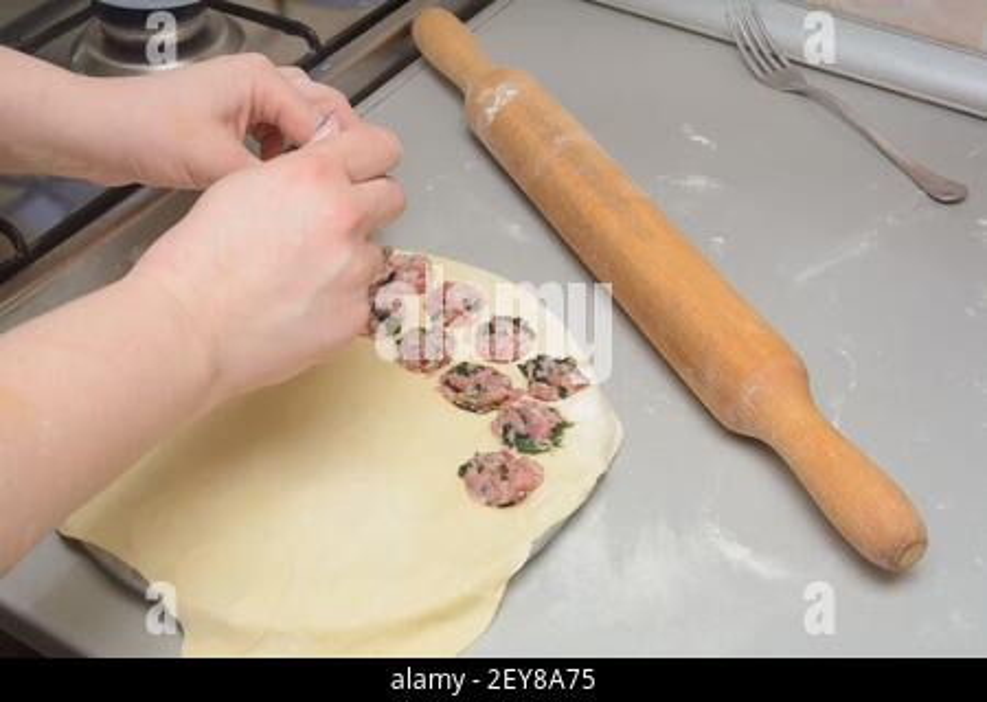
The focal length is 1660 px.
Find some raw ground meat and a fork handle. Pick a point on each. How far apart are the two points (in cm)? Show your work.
Raw ground meat: pixel (501, 479), depth ≈ 81.7 cm
Fork handle: pixel (893, 154), depth ≈ 104.3 cm
Difference in the image plane ≈ 31.0 cm
Depth difference = 104.3 - 81.7 = 22.6 cm
Distance = √(difference in the image plane² + depth difference²) = √(31.0² + 22.6²) = 38.4 cm
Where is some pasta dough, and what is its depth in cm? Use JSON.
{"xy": [343, 505], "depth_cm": 81.0}
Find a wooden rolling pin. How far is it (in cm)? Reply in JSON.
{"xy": [674, 295], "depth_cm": 88.1}
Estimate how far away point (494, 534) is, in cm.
80.0
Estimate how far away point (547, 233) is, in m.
0.99
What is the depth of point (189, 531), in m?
0.80
